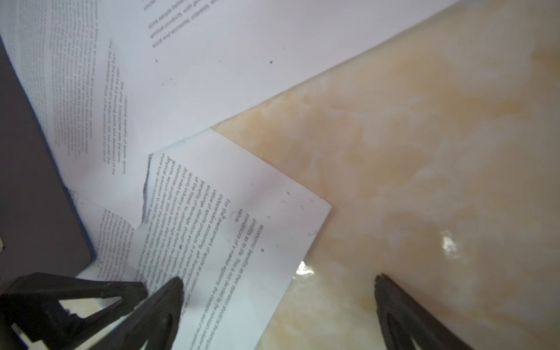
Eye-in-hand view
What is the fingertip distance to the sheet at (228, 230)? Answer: The straight-line distance between the gripper tips and the sheet at (228, 230) is 0.048 m.
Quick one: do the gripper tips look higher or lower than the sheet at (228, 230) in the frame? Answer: The gripper tips are lower in the frame.
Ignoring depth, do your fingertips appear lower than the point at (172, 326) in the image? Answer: No.
